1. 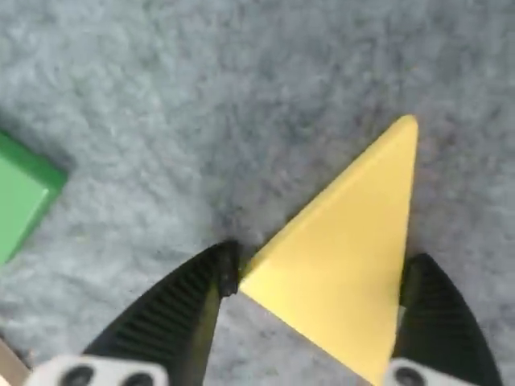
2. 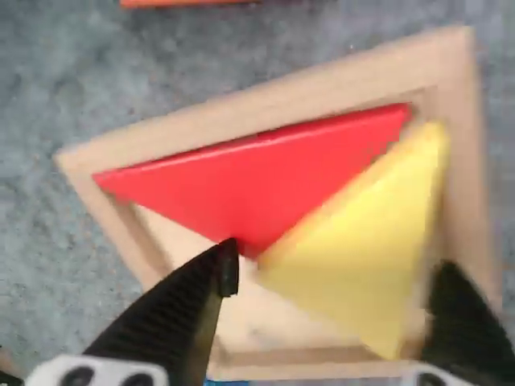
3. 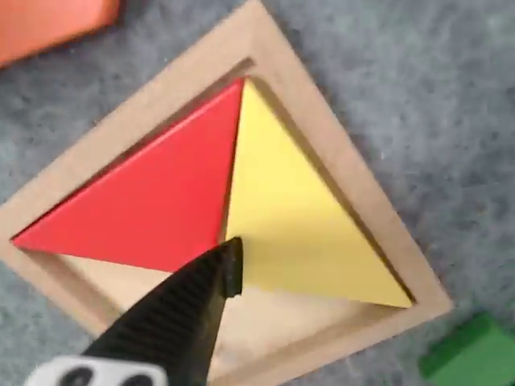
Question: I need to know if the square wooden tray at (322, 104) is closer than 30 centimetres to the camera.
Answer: Yes.

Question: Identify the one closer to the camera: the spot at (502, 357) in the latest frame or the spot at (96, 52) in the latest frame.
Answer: The spot at (96, 52) in the latest frame.

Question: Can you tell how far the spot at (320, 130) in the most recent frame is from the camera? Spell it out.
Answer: Eleven centimetres.

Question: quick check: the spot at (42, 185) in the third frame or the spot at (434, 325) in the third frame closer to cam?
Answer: The spot at (42, 185) in the third frame.

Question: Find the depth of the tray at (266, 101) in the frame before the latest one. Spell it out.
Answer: Eleven centimetres.

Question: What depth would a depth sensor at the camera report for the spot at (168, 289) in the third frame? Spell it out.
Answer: Ten centimetres.

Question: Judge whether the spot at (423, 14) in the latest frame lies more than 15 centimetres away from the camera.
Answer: No.

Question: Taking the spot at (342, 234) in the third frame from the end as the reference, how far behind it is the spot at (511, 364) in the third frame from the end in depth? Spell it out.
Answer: Three centimetres.

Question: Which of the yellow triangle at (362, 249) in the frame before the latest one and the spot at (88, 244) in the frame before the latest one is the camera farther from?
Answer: The spot at (88, 244) in the frame before the latest one.

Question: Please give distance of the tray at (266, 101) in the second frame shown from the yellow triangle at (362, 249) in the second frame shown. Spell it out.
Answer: Six centimetres.

